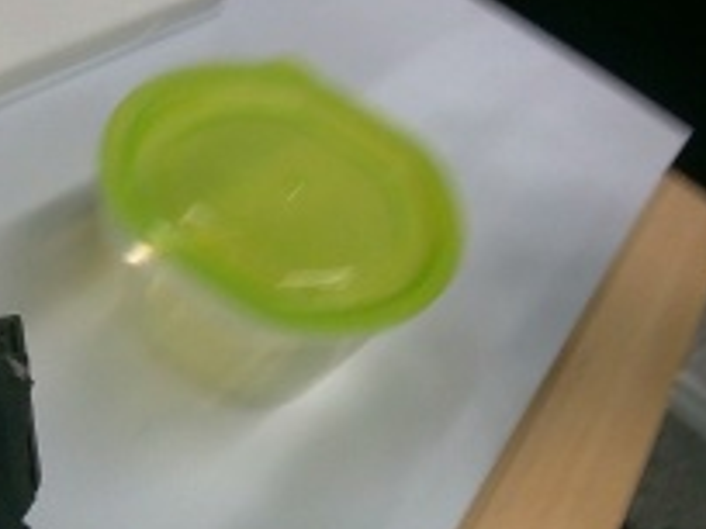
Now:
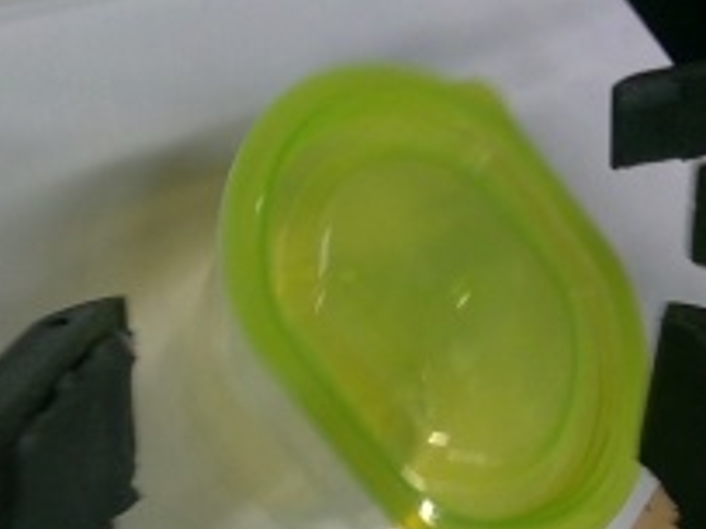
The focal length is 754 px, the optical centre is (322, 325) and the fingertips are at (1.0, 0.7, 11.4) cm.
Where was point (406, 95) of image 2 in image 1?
[218, 81]
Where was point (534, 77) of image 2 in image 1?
[387, 73]
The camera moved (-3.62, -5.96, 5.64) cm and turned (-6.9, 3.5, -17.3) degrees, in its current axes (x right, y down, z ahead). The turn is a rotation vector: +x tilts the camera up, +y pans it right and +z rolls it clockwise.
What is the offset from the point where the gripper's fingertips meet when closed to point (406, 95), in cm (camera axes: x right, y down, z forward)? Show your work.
Same point in image 1: (218, 81)
Lens distortion: small
Corrected for the turn = (218, 81) rotated by (6.9, -3.5, 17.3) degrees = (261, -54)
Parallax in y = -54 - 95 = -149 px
Pixels from centre = -54 - 325 = -379 px
Depth = (focal length * move down - pixels from centre * move ahead) / parallax = (754 * (-5.96) - (-379) * 5.64) / (-149) = (-4493.84 - (-2137.56)) / (-149) = -2356.28 / (-149) = 15.8 cm
Right of the camera = (x - centre x) * depth / focal length = (406 - 322) * 15.8 / 754 = 1.8 cm
Down from the camera = (y - centre y) * depth / focal length = (95 - 325) * 15.8 / 754 = -4.8 cm
Offset = (right, down, depth) - fingertips = (1.8, -4.8, 15.8) - (1.0, 0.7, 11.4) = (0.8, -5.5, 4.4) cm
Between the fingers? no
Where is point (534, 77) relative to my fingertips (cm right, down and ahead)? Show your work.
Same point in image 1: (387, 73)
Lens distortion: small
Corrected for the turn = (387, 73) rotated by (6.9, -3.5, 17.3) degrees = (432, -4)
Parallax in x = 432 - 534 = -102 px
Pixels from centre = 432 - 322 = 110 px
Depth = (focal length * move right - pixels from centre * move ahead) / parallax = (754 * (-3.62) - 110 * 5.64) / (-102) = (-2729.48 - 620.4) / (-102) = -3349.88 / (-102) = 32.8 cm
Right of the camera = (x - centre x) * depth / focal length = (534 - 322) * 32.8 / 754 = 9.2 cm
Down from the camera = (y - centre y) * depth / focal length = (77 - 325) * 32.8 / 754 = -10.8 cm
Offset = (right, down, depth) - fingertips = (9.2, -10.8, 32.8) - (1.0, 0.7, 11.4) = (8.2, -11.5, 21.4) cm
Between the fingers? no
